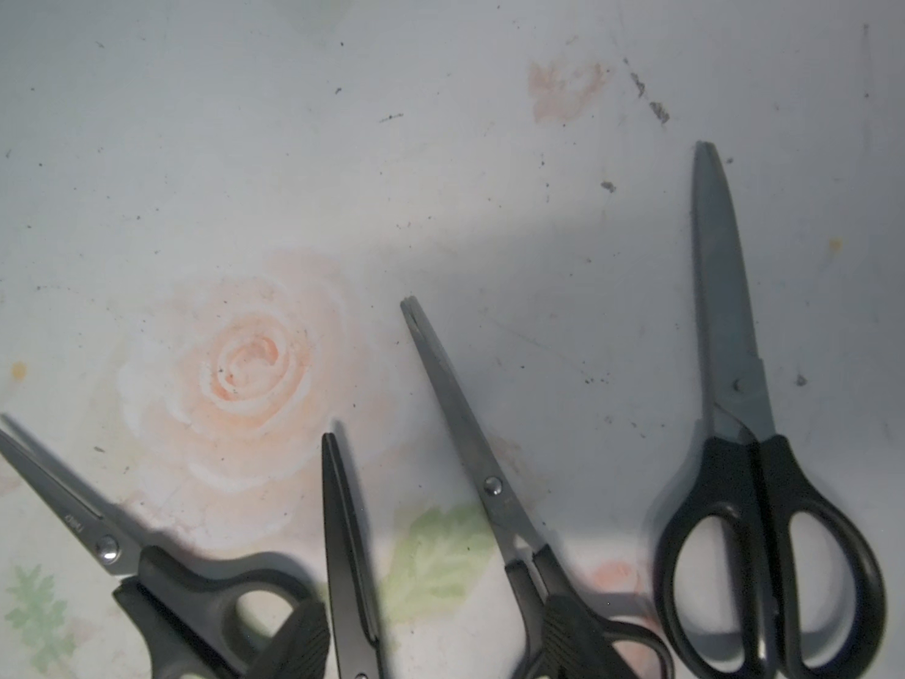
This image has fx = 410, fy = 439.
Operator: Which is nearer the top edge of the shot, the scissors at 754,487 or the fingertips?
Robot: The scissors at 754,487
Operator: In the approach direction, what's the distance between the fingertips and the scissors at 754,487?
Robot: 1.8 in
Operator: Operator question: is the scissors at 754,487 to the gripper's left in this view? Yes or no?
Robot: No
